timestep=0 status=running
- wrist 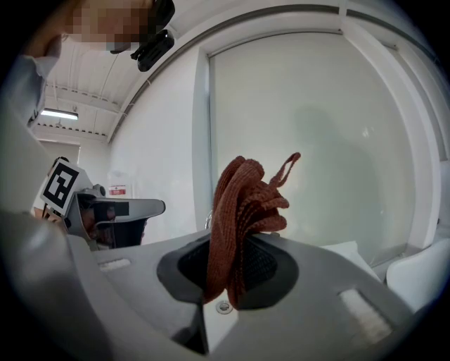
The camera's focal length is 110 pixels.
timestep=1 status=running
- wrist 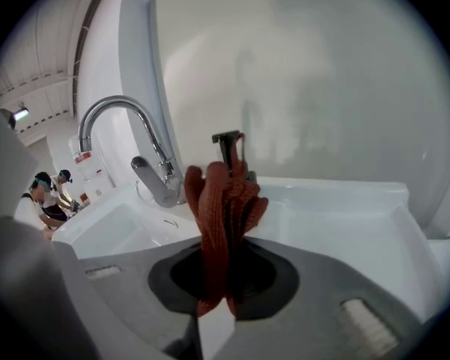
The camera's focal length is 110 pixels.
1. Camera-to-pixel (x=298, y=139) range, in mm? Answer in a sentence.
The depth of pixel (x=298, y=139) is 282 millimetres.
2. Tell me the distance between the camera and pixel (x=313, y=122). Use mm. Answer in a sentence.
From the look of it, pixel (x=313, y=122) is 243 millimetres from the camera.
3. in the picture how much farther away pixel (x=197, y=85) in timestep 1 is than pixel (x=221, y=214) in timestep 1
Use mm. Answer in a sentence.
Relative to pixel (x=221, y=214) in timestep 1, pixel (x=197, y=85) in timestep 1 is further back by 239 millimetres.
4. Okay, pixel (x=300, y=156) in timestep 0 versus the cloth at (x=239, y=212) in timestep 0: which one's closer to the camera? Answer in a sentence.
Looking at pixel (x=300, y=156) in timestep 0 and the cloth at (x=239, y=212) in timestep 0, what sits nearer the lens is the cloth at (x=239, y=212) in timestep 0.
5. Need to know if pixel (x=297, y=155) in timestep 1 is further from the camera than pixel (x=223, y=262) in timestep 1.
Yes.
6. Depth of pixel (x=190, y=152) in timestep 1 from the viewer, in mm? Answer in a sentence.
The distance from the camera to pixel (x=190, y=152) in timestep 1 is 472 millimetres.
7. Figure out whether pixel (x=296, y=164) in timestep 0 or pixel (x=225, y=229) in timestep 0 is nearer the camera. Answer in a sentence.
Of pixel (x=225, y=229) in timestep 0 and pixel (x=296, y=164) in timestep 0, the camera is closer to pixel (x=225, y=229) in timestep 0.
